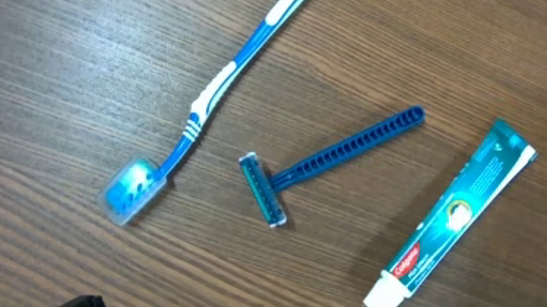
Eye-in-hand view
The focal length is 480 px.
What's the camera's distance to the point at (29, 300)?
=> 28.0 centimetres.
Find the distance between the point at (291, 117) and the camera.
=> 28.8 centimetres.
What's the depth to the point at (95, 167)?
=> 28.5 centimetres.
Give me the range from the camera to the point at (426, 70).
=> 29.1 centimetres.
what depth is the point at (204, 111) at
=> 27.9 centimetres.
